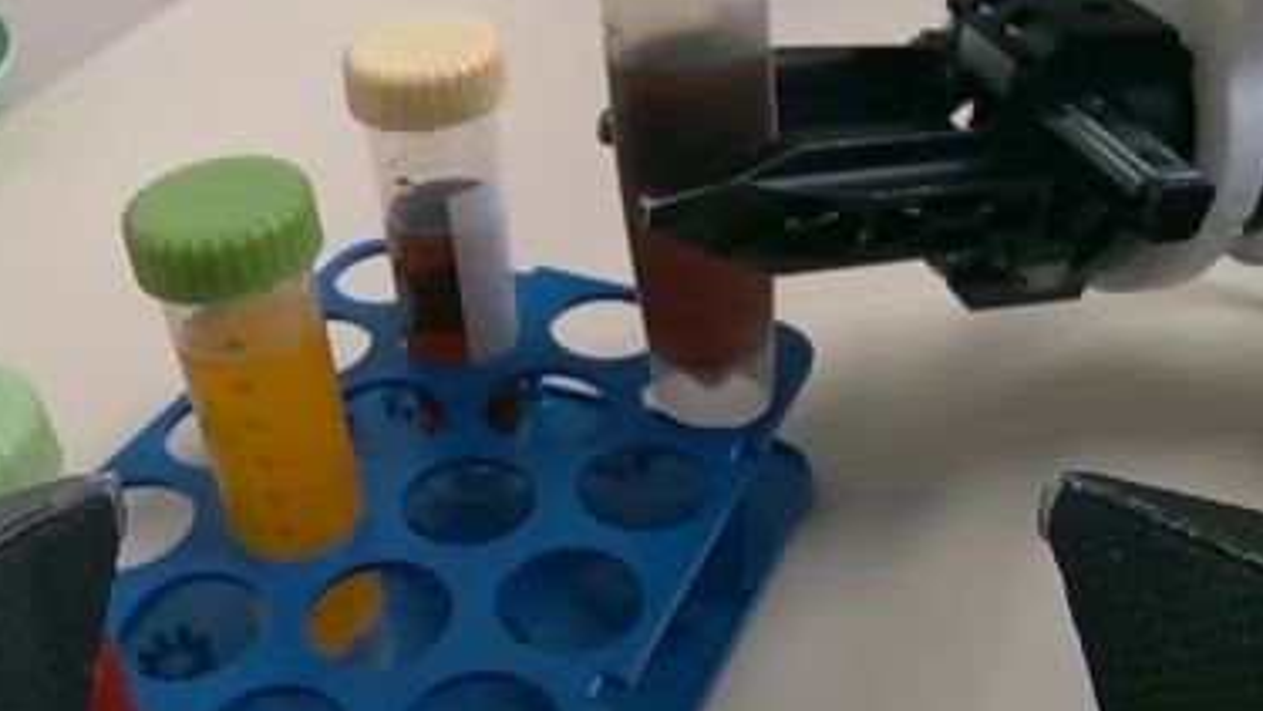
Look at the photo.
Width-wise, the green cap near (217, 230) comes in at 0.03 m.
